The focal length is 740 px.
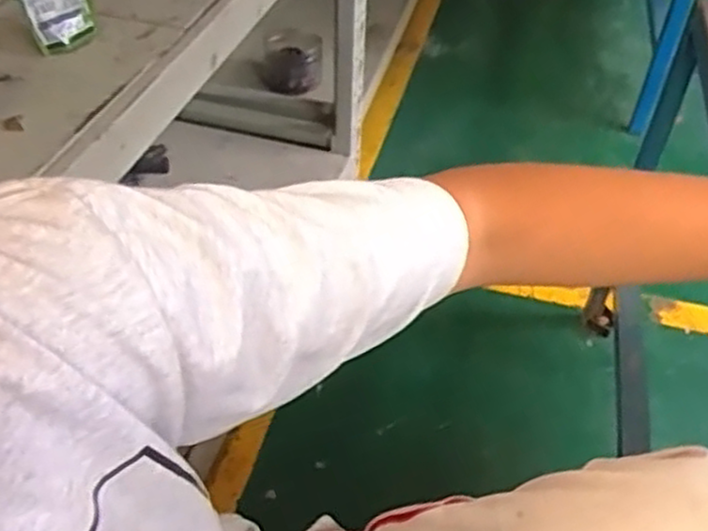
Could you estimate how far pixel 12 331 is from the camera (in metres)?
0.212

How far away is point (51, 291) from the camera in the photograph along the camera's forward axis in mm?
222

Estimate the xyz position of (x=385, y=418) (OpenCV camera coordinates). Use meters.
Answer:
(0.057, 0.277, 1.339)

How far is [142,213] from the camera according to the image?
10.26 inches

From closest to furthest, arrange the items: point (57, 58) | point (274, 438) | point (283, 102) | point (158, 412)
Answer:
1. point (158, 412)
2. point (57, 58)
3. point (274, 438)
4. point (283, 102)

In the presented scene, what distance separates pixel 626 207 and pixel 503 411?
1.062m

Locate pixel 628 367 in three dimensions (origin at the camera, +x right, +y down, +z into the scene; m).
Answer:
(0.438, 0.163, 1.168)

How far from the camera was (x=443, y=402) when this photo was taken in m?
1.370

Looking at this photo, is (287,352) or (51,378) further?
(287,352)

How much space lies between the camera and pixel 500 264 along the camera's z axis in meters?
0.387

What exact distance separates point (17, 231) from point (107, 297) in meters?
0.034

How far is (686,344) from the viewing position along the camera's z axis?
1.501 metres

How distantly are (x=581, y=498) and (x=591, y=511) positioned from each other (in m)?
0.013

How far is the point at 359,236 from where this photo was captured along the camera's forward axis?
1.059 feet

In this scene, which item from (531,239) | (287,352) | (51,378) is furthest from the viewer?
(531,239)

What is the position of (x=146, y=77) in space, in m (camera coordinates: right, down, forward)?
(-0.212, -0.193, 0.763)

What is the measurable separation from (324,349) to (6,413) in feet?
0.456

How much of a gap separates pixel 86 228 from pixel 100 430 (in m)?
0.064

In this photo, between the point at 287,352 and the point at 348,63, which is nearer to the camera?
the point at 287,352

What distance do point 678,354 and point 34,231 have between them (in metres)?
1.494

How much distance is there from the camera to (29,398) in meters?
0.214

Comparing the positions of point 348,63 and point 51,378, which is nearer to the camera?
point 51,378

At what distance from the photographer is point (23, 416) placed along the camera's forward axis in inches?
8.50
